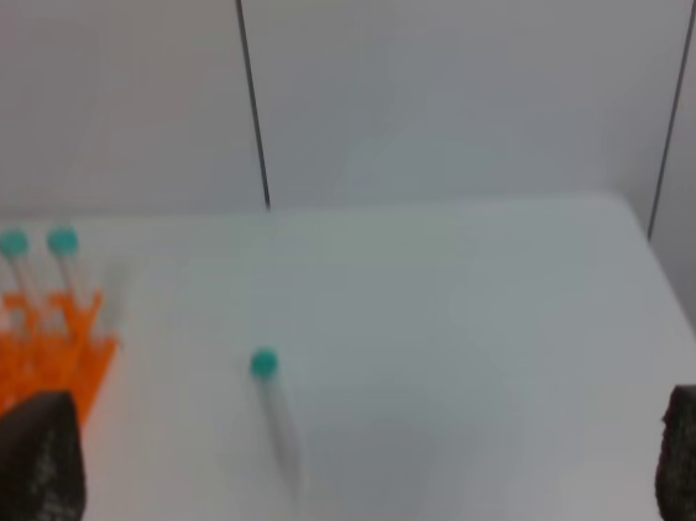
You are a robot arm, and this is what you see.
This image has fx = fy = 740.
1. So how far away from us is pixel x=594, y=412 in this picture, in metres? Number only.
0.543
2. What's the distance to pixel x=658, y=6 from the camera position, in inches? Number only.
25.5
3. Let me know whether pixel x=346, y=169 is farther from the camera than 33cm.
Yes.
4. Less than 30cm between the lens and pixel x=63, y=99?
No.
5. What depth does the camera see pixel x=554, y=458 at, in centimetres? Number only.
51.4
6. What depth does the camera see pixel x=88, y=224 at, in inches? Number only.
30.4
